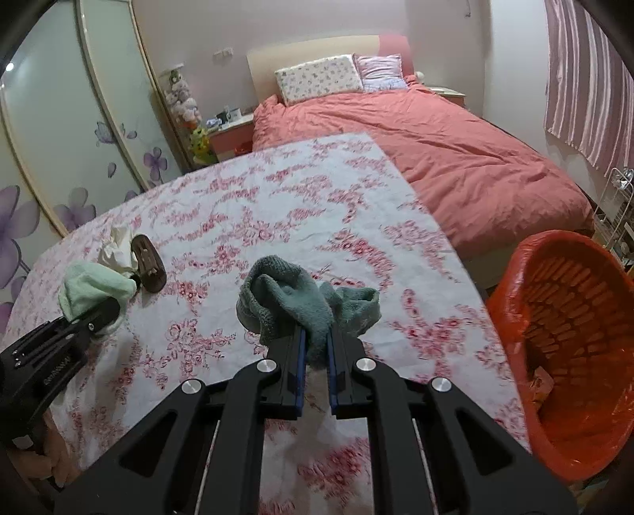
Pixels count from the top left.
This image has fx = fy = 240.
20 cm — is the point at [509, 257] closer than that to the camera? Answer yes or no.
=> No.
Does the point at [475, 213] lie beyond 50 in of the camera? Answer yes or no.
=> No.
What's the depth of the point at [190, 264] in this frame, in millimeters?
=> 231 mm.
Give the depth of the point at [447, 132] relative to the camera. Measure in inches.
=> It's about 37.7 in away.
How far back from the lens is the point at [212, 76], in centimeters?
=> Estimated at 155.0 cm.
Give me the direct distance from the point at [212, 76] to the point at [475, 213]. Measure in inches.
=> Looks like 87.7 in.
